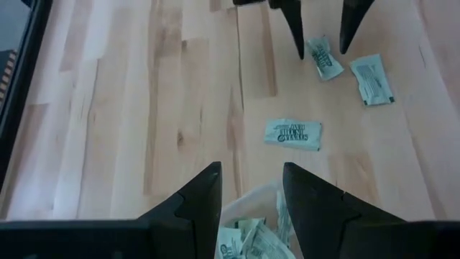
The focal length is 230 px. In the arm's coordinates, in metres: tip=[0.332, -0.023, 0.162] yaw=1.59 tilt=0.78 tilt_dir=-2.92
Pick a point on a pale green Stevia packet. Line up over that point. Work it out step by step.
Pale green Stevia packet: pixel (329, 67)
Spot straight below the gripper: (270, 206)
Gap right in the picture ≈ 0.081 m
Gap up in the picture ≈ 0.155 m
Picture right, in the arm's axes = (cos(yaw), sin(yaw)) = (cos(1.59), sin(1.59)) = (-0.019, 1.000)
Picture up, in the arm's axes = (-sin(yaw), cos(yaw)) = (-1.000, -0.019)
Move = gap right × picture right + gap up × picture up = 0.081 × (-0.019, 1.000) + 0.155 × (-1.000, -0.019) = (-0.157, 0.078) m
New position = tip + move = (0.332, -0.023) + (-0.157, 0.078) = (0.175, 0.055) m
Length of the move = √((-0.157)² + 0.078²) = 0.175 m
Lined up to begin with (within 0.02 m)? 0.175 ≥ 0.02, so no
